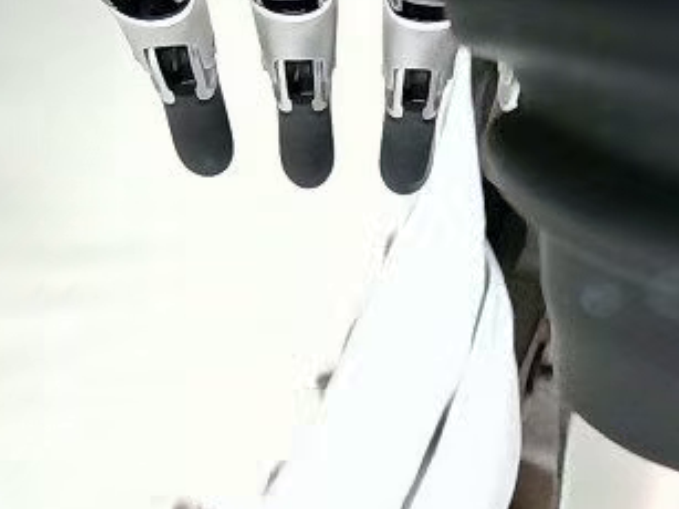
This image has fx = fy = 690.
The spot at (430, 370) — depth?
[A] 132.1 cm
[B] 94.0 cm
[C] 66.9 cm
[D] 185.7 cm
[B]
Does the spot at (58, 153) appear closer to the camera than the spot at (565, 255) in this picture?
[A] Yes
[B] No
[B]
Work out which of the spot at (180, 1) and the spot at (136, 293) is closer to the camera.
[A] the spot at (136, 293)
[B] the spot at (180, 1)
[B]
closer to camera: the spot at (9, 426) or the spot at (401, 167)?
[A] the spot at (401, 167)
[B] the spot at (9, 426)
[A]
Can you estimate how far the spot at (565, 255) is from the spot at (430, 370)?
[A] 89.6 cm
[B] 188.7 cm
[A]
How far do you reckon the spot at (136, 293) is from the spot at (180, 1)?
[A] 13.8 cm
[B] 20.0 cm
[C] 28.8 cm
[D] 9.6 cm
[C]
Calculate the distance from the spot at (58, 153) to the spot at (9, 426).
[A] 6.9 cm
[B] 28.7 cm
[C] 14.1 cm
[C]
